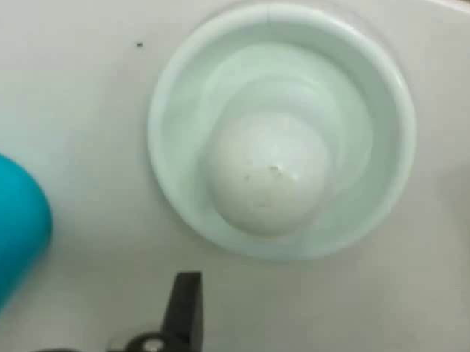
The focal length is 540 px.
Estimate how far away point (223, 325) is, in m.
0.278
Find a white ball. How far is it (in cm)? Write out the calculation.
Position in the image: (269, 153)
Edge pixels: (268, 112), (268, 236)
Size in pixels = 236 − 112 = 124 px
Actual size ≈ 4.0 cm
Distance = focal length × actual size / size in pixels = 540 × 4.0 / 124 = 17.4 cm
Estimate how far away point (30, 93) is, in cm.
23.3
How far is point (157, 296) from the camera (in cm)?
27.5
